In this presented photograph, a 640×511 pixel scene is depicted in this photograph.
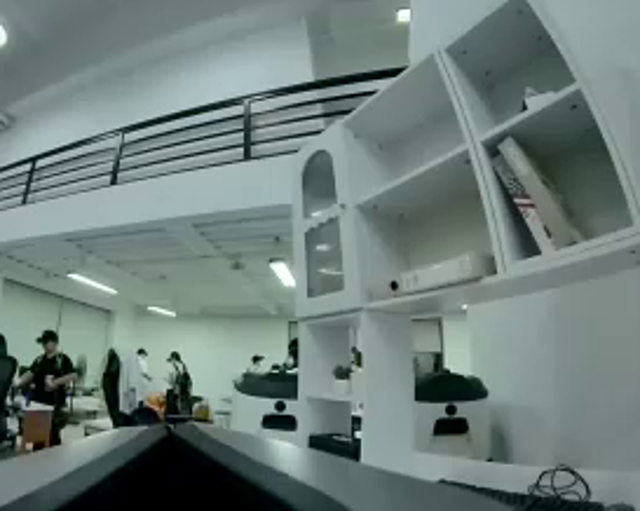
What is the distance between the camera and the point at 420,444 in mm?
1586

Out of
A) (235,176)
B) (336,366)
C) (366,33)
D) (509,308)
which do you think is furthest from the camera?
(366,33)

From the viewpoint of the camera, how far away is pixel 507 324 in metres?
1.700

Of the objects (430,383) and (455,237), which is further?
(430,383)

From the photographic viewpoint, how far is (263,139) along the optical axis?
329.0 centimetres

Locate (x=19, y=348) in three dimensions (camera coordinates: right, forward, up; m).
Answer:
(-4.496, 4.057, -1.547)

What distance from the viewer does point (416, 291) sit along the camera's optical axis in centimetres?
94.6

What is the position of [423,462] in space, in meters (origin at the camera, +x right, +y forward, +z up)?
(0.343, 1.042, -0.610)

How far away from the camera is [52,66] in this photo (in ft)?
12.077

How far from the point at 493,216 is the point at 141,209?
305.8 cm

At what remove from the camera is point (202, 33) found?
12.723ft

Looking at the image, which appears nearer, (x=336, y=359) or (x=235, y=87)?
(x=336, y=359)

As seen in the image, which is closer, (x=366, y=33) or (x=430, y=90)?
(x=430, y=90)

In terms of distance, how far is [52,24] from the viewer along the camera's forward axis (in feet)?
10.844

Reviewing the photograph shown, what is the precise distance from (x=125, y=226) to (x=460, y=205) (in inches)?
118.31

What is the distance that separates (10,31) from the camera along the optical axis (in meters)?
3.070

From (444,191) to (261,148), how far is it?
2500mm

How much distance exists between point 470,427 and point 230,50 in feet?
14.322

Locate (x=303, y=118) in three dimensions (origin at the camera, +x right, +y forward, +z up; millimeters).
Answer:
(-105, 3347, 1306)

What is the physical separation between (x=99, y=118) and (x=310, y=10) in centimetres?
298.6

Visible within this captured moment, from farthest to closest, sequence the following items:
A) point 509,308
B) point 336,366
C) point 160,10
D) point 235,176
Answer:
point 160,10, point 235,176, point 509,308, point 336,366

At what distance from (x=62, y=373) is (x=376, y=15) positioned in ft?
18.786

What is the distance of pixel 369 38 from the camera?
4296 millimetres
